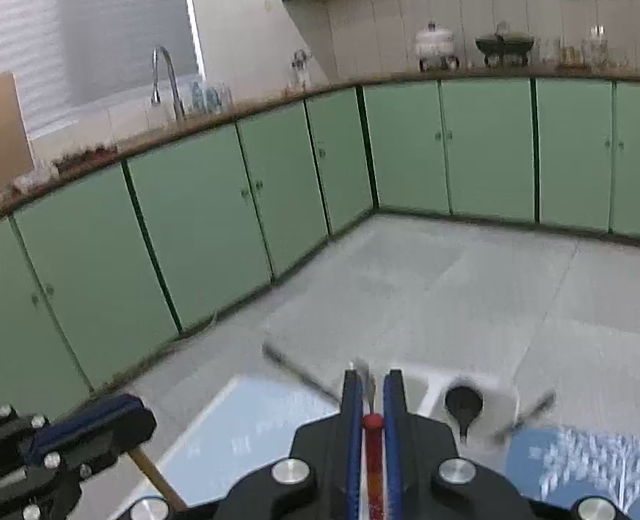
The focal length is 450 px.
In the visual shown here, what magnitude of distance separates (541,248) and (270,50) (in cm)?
188.3

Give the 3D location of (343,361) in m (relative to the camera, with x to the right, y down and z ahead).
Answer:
(0.073, 0.331, 1.447)

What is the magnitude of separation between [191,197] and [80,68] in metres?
0.886

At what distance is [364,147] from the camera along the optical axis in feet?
7.906

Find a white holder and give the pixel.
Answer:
(499, 405)

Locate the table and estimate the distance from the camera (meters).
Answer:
(238, 427), 0.549 meters

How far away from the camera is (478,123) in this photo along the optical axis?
1958mm

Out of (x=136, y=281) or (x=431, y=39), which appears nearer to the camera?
(x=136, y=281)

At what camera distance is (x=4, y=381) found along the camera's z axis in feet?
3.790

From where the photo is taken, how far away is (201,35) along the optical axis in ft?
6.974

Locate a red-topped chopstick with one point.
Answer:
(376,500)

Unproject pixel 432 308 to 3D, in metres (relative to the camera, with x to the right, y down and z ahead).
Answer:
(0.416, 0.179, 1.625)

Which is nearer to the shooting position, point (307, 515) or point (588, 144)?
point (307, 515)

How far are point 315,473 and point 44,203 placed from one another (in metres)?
1.447

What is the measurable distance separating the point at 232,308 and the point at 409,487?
1.886 metres

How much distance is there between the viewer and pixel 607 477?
0.349m

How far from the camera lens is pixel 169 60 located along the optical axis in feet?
6.035

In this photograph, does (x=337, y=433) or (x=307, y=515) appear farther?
(x=337, y=433)

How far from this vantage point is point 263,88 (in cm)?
249.0

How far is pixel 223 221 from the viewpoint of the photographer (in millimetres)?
1744
